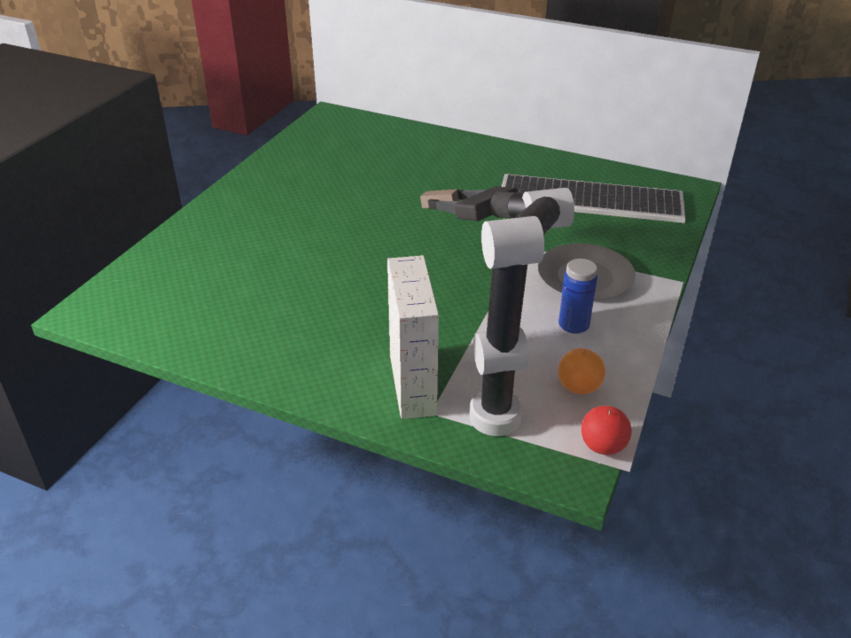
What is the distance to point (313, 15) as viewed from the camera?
2.318m

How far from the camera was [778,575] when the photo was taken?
2.081m

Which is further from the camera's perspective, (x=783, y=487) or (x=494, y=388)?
(x=783, y=487)

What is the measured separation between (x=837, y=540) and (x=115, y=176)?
81.97 inches

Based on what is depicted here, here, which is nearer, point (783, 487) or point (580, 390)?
point (580, 390)

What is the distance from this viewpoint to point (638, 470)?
7.682 feet

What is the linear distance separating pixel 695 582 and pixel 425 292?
1175 mm

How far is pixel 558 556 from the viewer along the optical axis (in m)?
2.120

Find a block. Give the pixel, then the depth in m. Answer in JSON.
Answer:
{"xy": [439, 196], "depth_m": 1.662}

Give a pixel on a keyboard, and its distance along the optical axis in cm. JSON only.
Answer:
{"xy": [610, 198], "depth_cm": 201.6}

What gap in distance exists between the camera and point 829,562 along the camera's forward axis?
2.112m

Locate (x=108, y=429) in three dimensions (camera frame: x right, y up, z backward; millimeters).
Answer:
(-917, -319, -2447)

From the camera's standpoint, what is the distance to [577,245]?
1854mm

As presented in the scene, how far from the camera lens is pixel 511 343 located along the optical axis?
4.345 ft

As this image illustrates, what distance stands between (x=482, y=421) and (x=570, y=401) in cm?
18.2

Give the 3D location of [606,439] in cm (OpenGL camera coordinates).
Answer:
(29.0, -19.2, -135.4)

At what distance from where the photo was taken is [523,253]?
3.919 feet

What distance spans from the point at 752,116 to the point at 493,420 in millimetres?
3272

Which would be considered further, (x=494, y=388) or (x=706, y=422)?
(x=706, y=422)
